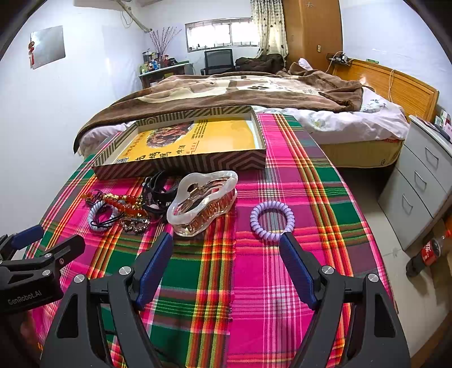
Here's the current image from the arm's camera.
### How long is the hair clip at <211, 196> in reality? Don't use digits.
nine centimetres

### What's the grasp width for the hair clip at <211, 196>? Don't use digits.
six centimetres

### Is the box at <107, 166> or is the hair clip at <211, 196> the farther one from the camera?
the box

